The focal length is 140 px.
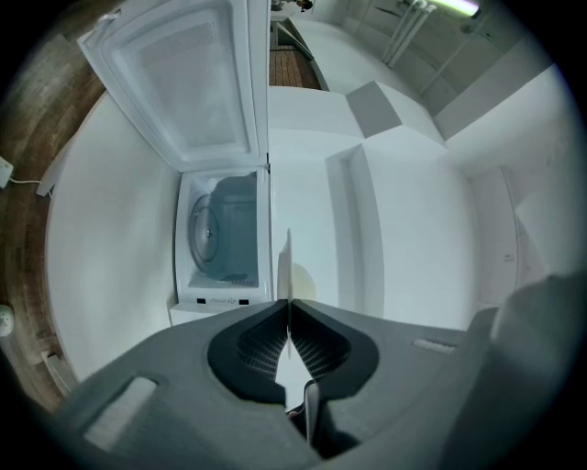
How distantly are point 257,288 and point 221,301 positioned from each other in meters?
0.088

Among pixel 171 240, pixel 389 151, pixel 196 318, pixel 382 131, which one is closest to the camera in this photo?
pixel 196 318

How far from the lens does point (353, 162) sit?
2.348 ft

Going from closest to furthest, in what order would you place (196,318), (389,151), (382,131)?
(196,318), (382,131), (389,151)

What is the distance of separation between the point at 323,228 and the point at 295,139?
458 millimetres

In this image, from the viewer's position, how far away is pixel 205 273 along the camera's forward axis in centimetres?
36.3

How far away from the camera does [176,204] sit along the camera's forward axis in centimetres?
30.3

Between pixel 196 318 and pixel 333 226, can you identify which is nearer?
pixel 196 318

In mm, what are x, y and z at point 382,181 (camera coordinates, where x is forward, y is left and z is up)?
(595, -452, 255)

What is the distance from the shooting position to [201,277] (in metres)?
0.335

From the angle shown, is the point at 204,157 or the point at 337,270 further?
the point at 337,270

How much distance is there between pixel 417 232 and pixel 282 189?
2.513ft

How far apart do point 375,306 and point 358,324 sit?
0.696 metres

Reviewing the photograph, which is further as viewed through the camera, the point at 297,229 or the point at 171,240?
the point at 297,229

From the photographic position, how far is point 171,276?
0.890ft

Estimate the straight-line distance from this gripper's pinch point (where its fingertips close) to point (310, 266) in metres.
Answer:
0.568

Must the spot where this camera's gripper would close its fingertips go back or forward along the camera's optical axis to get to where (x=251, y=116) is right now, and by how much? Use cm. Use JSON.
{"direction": "forward", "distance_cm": 7.4}

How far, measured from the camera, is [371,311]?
1.922 ft

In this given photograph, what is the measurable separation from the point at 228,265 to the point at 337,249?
0.515 m

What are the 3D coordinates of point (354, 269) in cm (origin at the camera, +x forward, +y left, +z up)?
(68.4, -33.6, -19.7)

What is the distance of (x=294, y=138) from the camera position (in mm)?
585

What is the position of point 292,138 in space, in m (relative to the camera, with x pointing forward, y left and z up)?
(0.584, -0.005, 0.448)

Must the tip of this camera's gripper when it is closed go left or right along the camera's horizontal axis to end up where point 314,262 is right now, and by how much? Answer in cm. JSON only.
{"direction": "right", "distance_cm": 10.5}

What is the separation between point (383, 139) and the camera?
57.3cm

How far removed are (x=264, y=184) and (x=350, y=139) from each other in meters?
0.576

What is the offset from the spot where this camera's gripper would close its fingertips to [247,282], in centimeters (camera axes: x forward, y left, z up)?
(24.1, 12.6, -8.1)

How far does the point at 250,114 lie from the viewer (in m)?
0.181
